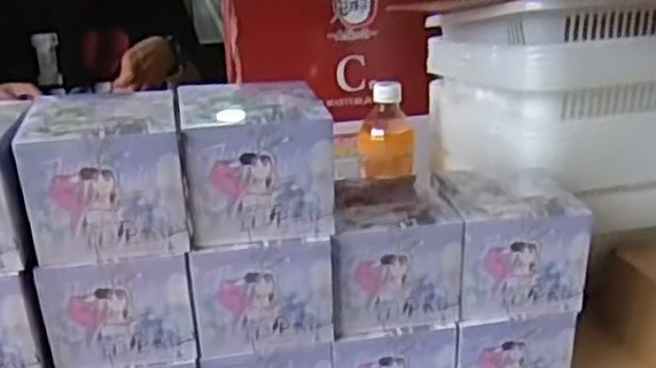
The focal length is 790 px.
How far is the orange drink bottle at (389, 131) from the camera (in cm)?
87.7
